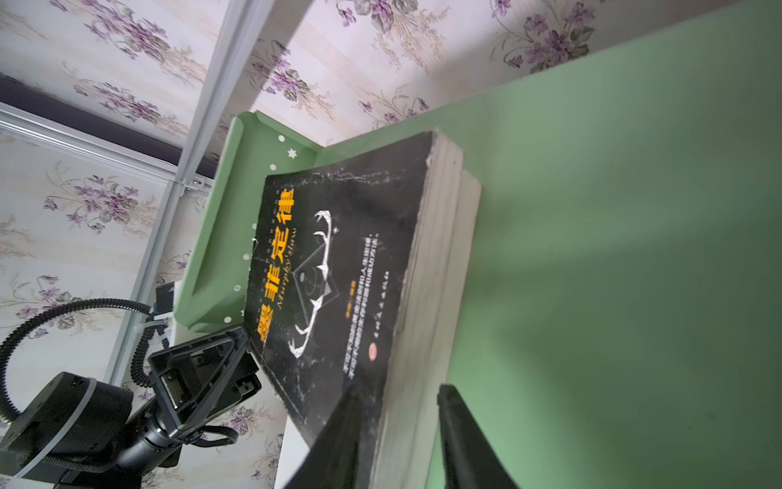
is the cover at column 338, row 218 sitting to the left of the fingers?
yes

Quick one: is the gripper right or left of the black book at column 365, row 228 in the frame?
right

Would the fingertips end up beyond the black book at column 365, row 228 if the gripper moved forward exactly 3 cm?
no

As seen in this image, should the gripper go down or up to get clear of the cover at column 338, row 218?
down

